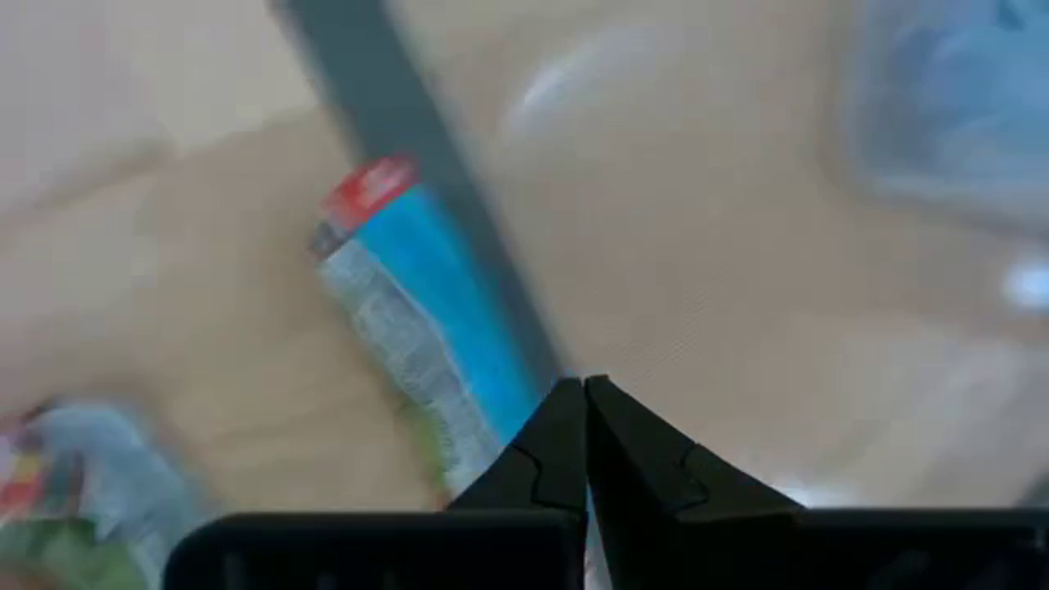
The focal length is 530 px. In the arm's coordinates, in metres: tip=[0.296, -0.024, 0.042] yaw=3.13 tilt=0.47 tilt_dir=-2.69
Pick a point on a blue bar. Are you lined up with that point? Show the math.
Blue bar: pixel (417, 320)
Spot straight below the gripper: (511, 354)
Error right in the image ≈ -0.026 m
Error up in the image ≈ 0.012 m
Image right, in the arm's axes = (cos(yaw), sin(yaw)) = (cos(3.13), sin(3.13)) = (-1.000, 0.012)
Image up, in the arm's axes = (-sin(yaw), cos(yaw)) = (-0.012, -1.000)
Move = error right · image right + error up · image up = -0.026 · (-1.000, 0.012) + 0.012 · (-0.012, -1.000) = (0.026, -0.012) m
Goal = tip + move = (0.296, -0.024) + (0.026, -0.012) = (0.322, -0.036) m
Distance to move = √(0.026² + (-0.012)²) = 0.029 m
Lined up (within 0.02 m)? 0.029 ≥ 0.02, so no
